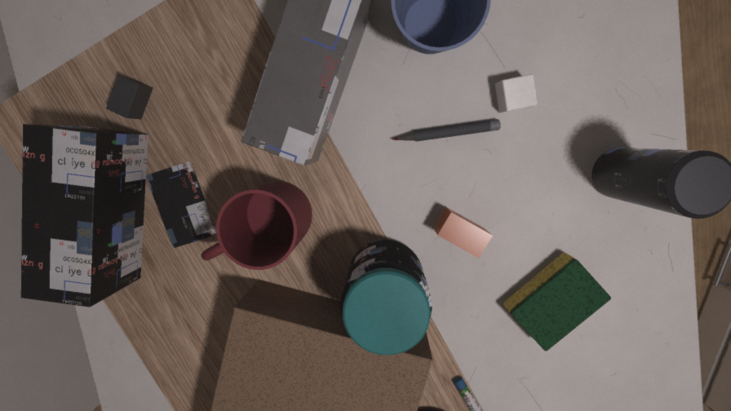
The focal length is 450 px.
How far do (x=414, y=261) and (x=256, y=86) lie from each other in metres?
0.247

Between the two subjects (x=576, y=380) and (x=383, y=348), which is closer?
(x=383, y=348)

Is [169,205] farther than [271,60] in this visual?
Yes

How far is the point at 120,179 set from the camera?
448 mm

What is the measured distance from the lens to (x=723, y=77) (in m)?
1.162

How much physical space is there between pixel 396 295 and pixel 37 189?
33.7 cm

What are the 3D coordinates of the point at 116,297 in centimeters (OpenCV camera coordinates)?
(-28.6, 10.5, 51.9)

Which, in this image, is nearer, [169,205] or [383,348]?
[383,348]

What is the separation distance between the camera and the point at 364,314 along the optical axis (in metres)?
0.389

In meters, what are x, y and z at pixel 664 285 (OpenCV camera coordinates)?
(0.327, 0.087, 0.494)

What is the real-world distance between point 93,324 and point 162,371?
9.7 cm

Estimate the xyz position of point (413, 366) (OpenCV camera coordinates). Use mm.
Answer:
(45, 152, 426)

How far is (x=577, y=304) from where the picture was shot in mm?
466

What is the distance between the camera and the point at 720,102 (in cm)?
117.1

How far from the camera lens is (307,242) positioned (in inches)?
19.75

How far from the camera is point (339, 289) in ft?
1.666

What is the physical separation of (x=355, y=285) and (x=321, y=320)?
82 millimetres

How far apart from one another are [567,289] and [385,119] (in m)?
0.258

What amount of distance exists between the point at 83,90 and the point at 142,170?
0.107m

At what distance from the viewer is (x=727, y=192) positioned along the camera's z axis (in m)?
0.346

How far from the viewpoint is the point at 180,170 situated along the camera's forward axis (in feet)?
1.622
